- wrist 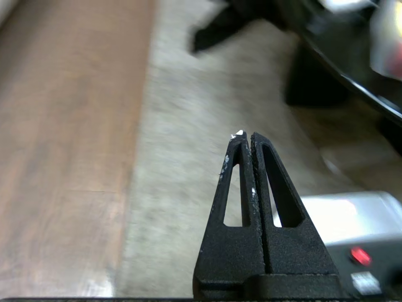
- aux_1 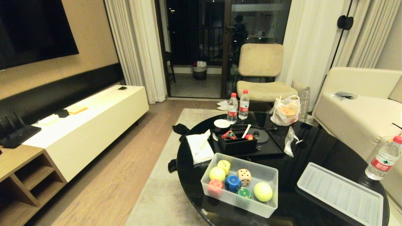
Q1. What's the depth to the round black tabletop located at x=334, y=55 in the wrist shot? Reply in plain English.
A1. The round black tabletop located at x=334, y=55 in the wrist shot is at a depth of 482 millimetres.

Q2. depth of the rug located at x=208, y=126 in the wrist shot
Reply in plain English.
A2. The rug located at x=208, y=126 in the wrist shot sits 891 millimetres from the camera.

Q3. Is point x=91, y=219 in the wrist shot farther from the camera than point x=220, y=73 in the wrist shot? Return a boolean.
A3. false

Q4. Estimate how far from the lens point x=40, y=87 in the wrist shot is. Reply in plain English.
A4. From the lens, point x=40, y=87 in the wrist shot is about 919 millimetres away.

